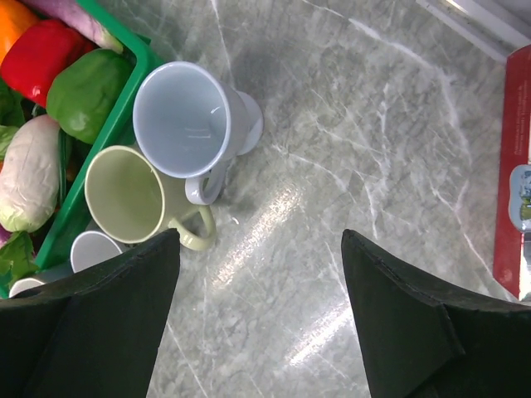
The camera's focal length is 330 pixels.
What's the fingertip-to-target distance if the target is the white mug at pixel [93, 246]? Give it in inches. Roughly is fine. 10 inches.
